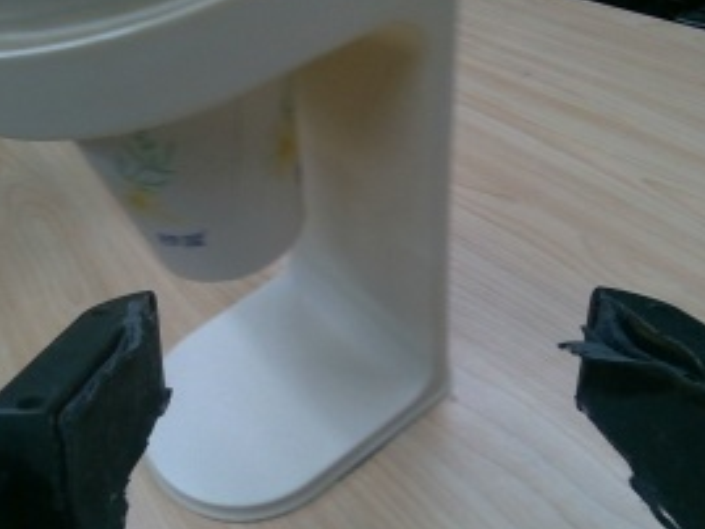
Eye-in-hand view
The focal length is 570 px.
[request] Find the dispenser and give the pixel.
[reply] (383, 229)
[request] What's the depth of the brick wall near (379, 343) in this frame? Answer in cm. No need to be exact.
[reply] I'd need a view that shows the brick wall, and this one doesn't.
